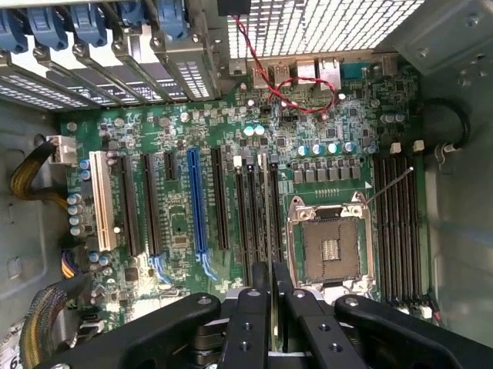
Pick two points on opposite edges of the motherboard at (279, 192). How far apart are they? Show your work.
Physical size ~ 31.9 cm
Edge pixels: (68, 210), (423, 180)
Size in the image = sqrt((423 - 68)**2 + (210 - 180)**2) = 356 px
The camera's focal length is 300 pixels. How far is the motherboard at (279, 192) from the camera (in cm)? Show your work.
Distance from the camera = focal length * physical size / size in the image = 300 * 31.9 / 356 = 26.9 cm
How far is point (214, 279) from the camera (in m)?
0.260
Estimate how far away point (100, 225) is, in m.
0.258
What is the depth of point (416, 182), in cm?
27.5
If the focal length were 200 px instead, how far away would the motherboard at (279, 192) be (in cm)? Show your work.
Distance from the camera = focal length * physical size / size in the image = 200 * 31.9 / 356 = 17.9 cm
